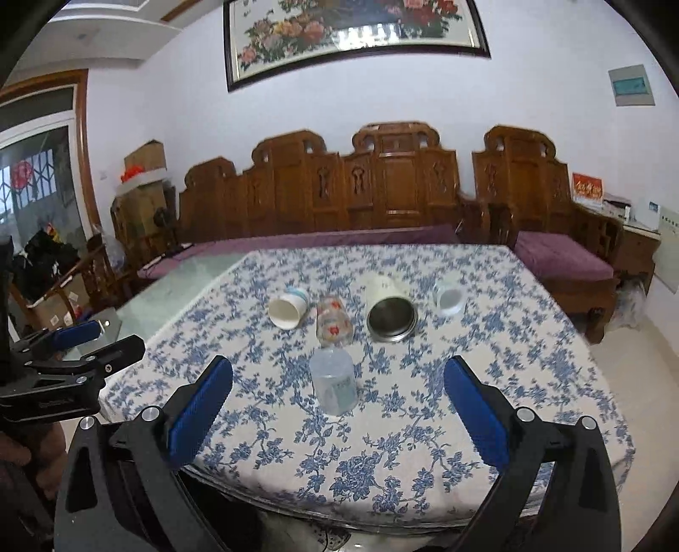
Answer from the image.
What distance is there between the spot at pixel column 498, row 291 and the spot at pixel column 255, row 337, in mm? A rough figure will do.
about 570 millimetres
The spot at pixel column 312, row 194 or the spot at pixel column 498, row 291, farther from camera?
the spot at pixel column 312, row 194
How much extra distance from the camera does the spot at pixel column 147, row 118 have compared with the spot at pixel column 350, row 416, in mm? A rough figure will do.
about 1317 millimetres
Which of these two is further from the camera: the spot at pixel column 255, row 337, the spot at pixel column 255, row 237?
the spot at pixel column 255, row 237
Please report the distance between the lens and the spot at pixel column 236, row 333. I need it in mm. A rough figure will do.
about 536 millimetres
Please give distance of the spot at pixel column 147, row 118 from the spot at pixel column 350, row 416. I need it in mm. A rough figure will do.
about 2957 millimetres
